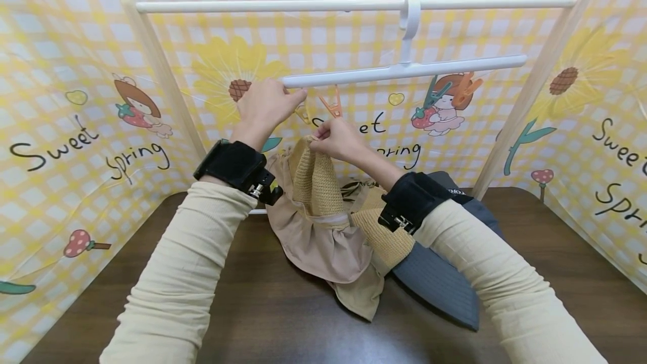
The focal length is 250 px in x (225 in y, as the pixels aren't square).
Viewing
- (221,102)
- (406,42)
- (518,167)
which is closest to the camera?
(406,42)

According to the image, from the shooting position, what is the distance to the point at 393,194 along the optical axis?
28.9 centimetres

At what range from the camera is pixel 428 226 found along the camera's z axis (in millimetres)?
271

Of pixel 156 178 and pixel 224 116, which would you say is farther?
pixel 156 178

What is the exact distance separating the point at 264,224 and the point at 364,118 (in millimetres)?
343

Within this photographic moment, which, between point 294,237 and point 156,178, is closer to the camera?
point 294,237

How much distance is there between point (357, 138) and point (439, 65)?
7.19 inches

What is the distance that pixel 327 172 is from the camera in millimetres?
385

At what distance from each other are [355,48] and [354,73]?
0.07 metres

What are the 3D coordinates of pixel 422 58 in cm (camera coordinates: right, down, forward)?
(15.9, -24.6, 44.0)

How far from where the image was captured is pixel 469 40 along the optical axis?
1.464 feet

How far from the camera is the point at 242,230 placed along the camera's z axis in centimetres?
54.9

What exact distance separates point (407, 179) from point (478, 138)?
0.41m

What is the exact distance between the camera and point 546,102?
0.52 m

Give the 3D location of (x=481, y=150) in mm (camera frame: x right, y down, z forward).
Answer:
(366, -86, 611)

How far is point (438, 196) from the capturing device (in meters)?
0.27

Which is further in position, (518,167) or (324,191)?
(518,167)

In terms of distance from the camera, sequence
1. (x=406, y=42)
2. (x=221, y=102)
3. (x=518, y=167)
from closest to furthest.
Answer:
1. (x=406, y=42)
2. (x=221, y=102)
3. (x=518, y=167)

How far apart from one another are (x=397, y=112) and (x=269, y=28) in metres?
0.29

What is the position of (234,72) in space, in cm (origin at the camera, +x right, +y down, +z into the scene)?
(-17.3, -21.3, 43.2)

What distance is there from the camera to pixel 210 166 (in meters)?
0.25

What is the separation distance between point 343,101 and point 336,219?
260mm

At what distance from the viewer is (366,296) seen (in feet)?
1.38
